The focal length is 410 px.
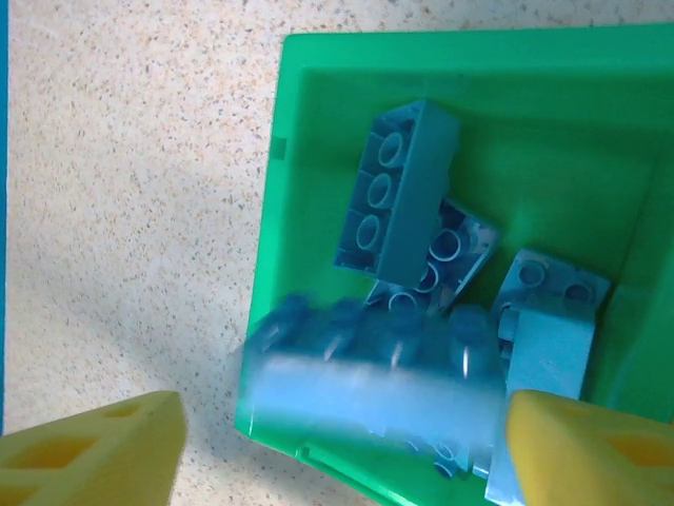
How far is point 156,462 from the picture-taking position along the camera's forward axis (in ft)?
0.27

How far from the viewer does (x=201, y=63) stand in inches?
10.18

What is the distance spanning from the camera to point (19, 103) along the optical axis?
0.39 metres

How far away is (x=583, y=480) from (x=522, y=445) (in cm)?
2.1

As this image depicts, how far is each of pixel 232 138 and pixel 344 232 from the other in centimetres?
12.9

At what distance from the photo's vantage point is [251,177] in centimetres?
24.5

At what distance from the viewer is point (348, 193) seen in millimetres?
164

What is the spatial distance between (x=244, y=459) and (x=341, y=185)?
8.09 inches

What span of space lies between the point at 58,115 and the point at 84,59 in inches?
2.39

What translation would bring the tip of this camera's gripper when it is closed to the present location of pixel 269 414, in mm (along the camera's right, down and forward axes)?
(-21, 10, 24)

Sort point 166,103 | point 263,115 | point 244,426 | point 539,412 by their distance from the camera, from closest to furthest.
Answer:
point 539,412 < point 244,426 < point 263,115 < point 166,103

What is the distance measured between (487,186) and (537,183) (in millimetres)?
19

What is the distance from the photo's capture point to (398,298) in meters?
0.17

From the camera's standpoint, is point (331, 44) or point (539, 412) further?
point (331, 44)

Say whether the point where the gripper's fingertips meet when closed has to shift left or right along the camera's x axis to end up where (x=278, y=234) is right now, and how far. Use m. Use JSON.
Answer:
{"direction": "left", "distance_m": 0.021}

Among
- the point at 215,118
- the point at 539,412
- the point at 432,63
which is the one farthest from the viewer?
the point at 215,118

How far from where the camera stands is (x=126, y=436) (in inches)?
2.77

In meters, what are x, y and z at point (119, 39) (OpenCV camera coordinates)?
(-0.162, -0.161, 0.301)

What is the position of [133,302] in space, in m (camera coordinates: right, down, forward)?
(-0.161, 0.035, 0.321)

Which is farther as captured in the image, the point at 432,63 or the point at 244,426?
the point at 244,426

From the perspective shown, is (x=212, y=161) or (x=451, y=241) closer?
(x=451, y=241)

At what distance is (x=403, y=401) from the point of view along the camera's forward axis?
0.310 ft

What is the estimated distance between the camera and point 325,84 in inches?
5.17

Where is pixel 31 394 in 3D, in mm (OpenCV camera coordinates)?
(-327, 146, 434)

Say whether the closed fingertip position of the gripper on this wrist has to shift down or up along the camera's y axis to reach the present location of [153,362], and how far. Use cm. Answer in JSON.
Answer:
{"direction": "down", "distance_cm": 4.6}

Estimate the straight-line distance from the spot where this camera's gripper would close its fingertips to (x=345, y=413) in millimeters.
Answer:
15

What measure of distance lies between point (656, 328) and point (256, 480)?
0.25 metres
